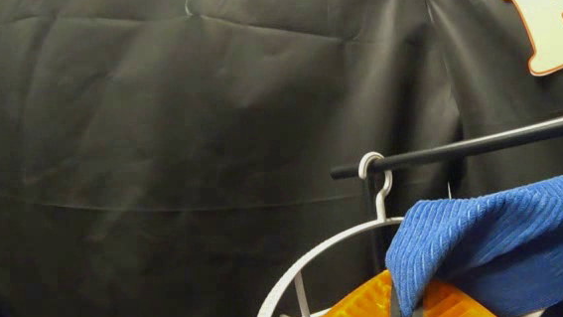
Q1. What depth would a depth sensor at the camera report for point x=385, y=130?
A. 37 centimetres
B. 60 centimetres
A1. B. 60 centimetres

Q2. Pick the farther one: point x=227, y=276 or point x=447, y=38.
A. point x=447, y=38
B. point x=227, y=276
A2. A. point x=447, y=38

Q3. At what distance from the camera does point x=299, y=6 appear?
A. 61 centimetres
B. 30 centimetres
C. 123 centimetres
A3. A. 61 centimetres

